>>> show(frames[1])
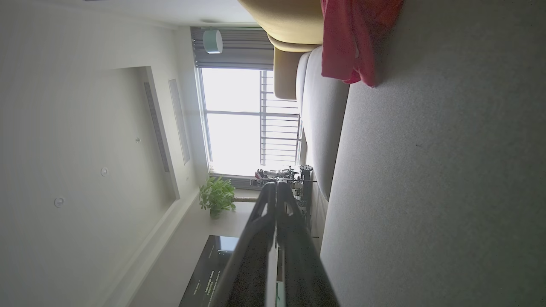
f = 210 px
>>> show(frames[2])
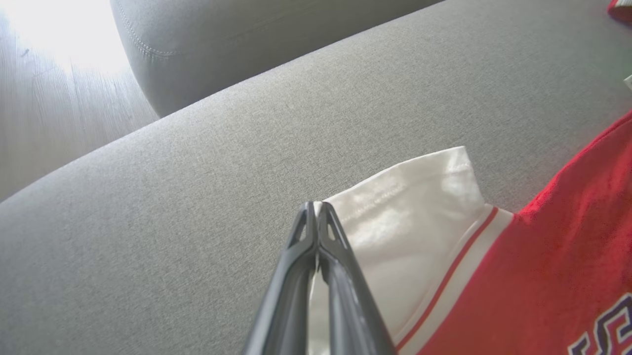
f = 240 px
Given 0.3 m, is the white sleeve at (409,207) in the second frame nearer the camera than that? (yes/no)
Yes.

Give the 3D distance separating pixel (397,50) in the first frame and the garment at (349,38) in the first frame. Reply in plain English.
That's roughly 0.06 m.

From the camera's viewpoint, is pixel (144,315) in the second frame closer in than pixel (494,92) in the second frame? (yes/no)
Yes.

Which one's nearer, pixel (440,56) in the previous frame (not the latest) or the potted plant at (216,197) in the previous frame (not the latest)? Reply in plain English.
I'd say pixel (440,56) in the previous frame (not the latest).

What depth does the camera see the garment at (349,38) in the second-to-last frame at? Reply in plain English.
Looks like 0.24 m.

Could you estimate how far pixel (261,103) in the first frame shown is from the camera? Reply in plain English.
4.10 m from the camera.

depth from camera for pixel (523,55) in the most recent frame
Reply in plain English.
Close to 0.23 m.

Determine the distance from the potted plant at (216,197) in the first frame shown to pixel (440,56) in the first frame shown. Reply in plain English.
4.06 m

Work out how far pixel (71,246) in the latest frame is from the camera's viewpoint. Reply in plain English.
Approximately 0.18 m.

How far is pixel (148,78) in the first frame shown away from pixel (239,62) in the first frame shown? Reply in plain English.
Looks like 1.50 m.

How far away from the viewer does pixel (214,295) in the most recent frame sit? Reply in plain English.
0.16 m, roughly.

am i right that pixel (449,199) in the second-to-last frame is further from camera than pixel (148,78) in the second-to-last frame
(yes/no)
No.

